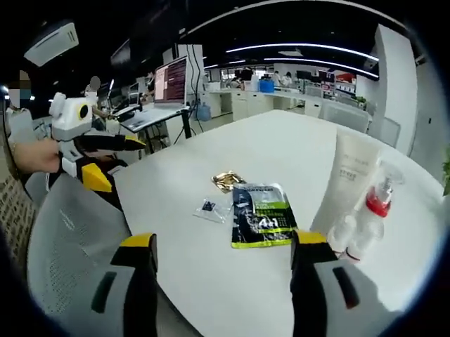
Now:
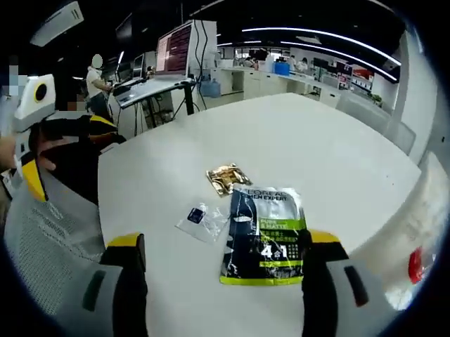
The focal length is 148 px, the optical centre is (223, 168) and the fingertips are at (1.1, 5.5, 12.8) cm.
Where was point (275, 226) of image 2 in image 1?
[266, 207]
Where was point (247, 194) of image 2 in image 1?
[244, 189]
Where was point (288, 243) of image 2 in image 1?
[278, 217]
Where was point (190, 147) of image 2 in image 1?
[195, 162]
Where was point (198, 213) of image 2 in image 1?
[210, 204]
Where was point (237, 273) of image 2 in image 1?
[243, 239]
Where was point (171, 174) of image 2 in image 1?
[182, 183]
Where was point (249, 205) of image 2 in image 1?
[246, 196]
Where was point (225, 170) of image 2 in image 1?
[225, 175]
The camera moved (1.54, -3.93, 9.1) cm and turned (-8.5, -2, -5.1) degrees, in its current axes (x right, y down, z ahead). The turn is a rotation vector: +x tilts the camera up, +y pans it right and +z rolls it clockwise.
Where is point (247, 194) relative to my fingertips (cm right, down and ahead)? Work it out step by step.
Same point in image 1: (244, 189)
Lens distortion: small
With the camera's turn undone = (244, 189) rotated by (8.5, 2, 5.1) degrees = (248, 169)
Shift in y = 169 − 194 = -25 px
Pixels from centre = 169 − 168 = 1 px
Depth = (focal length × move down − pixels from centre × move ahead) ÷ shift = (148 × (-3.93) − 1 × 9.1) ÷ (-25) = (-581.64 − 9.1) ÷ (-25) = -590.74 ÷ (-25) = 23.6 cm
Right of the camera ≈ 3.9 cm
Down from the camera ≈ 4.4 cm
From the fingertips = (right, down, depth) − fingertips = (3.9, 4.4, 23.6) − (1.1, 5.5, 12.8) = (2.8, -1.1, 10.8) cm
If I closed now, would that point be between the fingertips? no
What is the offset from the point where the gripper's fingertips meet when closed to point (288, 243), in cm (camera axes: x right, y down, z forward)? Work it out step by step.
Same point in image 1: (278, 217)
Lens distortion: too large to triangulate
Depth by eye ≈ 16.4 cm
Right of the camera ≈ 8.6 cm
Down from the camera ≈ 10.1 cm
From the fingertips = (right, down, depth) − fingertips = (8.6, 10.1, 16.4) − (1.1, 5.5, 12.8) = (7.5, 4.6, 3.6) cm
If I closed now, would that point be between the fingertips? no
